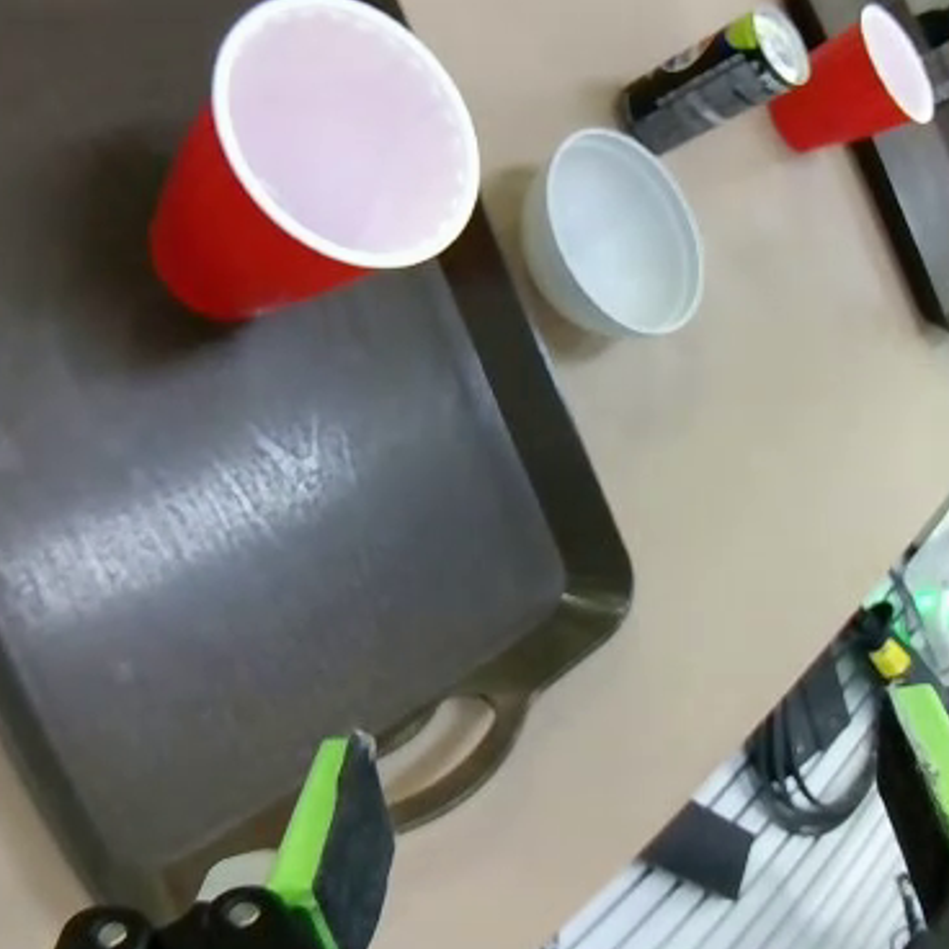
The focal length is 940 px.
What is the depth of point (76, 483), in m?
0.305
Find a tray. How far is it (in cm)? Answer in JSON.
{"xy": [223, 545], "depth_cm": 34.7}
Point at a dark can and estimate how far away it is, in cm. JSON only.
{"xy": [754, 60], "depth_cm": 51.8}
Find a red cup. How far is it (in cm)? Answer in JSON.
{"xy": [870, 81], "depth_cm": 64.9}
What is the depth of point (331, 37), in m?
0.300
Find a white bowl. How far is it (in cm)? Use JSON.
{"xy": [612, 241], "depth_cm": 52.3}
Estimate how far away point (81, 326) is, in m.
0.320
